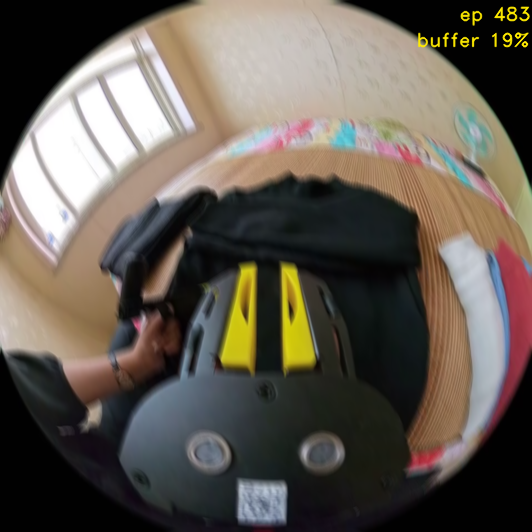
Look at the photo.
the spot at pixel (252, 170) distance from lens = 63 centimeters
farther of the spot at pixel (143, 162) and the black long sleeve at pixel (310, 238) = the spot at pixel (143, 162)
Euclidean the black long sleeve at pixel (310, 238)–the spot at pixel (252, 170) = 55 centimeters
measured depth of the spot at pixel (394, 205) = 22 centimeters
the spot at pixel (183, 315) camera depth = 27 centimeters
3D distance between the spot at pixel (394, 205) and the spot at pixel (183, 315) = 46 centimeters
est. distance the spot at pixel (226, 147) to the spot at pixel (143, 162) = 89 centimeters
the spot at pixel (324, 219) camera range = 30 centimeters
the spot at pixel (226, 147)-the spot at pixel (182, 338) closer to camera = the spot at pixel (182, 338)
